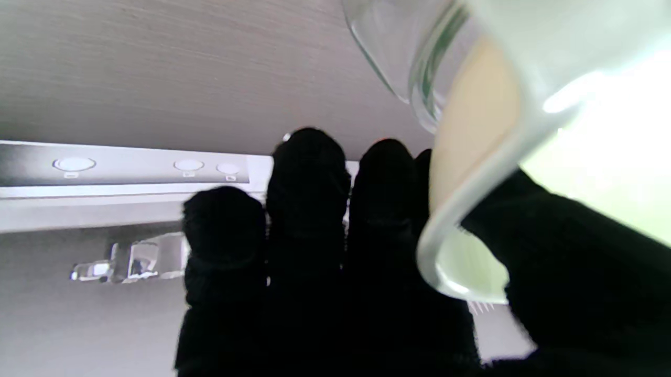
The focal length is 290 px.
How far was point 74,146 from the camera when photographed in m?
0.287

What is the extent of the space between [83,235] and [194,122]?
14.1 cm

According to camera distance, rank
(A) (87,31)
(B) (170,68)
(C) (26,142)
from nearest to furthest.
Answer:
(A) (87,31) → (B) (170,68) → (C) (26,142)

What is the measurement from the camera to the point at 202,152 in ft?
1.131

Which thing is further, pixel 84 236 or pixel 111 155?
pixel 111 155

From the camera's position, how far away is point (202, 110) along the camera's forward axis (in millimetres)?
280

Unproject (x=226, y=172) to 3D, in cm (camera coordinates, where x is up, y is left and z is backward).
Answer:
(1.7, 14.0, -34.5)

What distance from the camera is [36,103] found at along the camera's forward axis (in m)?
0.233

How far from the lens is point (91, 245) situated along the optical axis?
0.248 metres

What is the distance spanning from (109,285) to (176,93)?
174mm

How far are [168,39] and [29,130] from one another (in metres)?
0.180

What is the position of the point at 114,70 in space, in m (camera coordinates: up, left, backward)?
(0.089, 0.177, -0.219)

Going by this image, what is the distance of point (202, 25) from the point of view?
0.650ft

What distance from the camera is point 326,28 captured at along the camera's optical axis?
0.715 ft

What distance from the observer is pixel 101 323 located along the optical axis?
227 mm

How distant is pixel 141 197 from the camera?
0.287 meters

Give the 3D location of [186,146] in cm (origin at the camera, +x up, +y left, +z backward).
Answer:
(4.6, 18.0, -33.0)

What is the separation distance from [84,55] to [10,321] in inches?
7.95

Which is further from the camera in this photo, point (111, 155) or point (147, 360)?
point (111, 155)

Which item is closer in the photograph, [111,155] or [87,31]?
[87,31]

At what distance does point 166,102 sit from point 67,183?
0.127m

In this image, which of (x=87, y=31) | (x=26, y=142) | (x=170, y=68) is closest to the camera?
(x=87, y=31)
